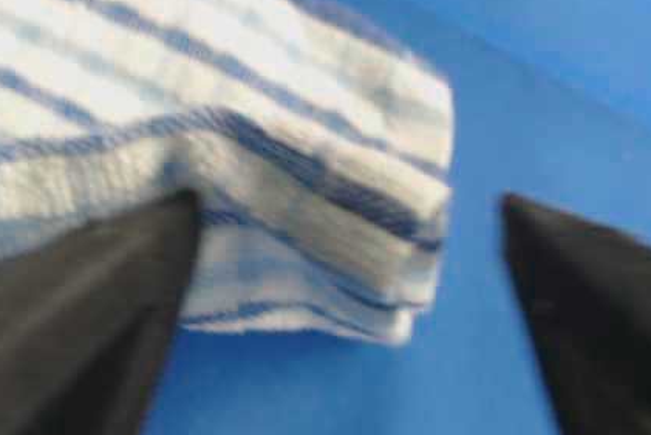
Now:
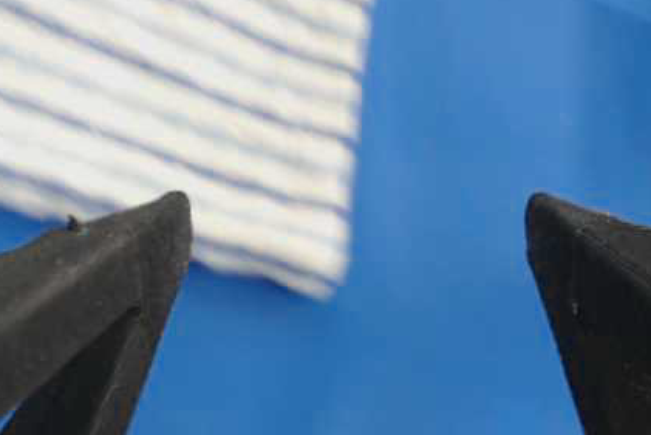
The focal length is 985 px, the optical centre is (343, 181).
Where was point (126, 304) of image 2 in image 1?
on the gripper
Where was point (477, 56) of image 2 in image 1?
hidden
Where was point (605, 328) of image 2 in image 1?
on the gripper
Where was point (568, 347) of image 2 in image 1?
on the gripper
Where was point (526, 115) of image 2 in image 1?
out of view
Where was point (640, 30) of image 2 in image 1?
out of view
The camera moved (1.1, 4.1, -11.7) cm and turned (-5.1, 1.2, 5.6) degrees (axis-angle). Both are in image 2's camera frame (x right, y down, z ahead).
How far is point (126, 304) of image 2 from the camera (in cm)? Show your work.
In image 1: it moves with the camera, so can't triangulate
Estimated depth: about 13.6 cm
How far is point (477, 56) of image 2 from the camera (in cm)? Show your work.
In image 1: hidden, so can't triangulate
Estimated depth: about 38.0 cm
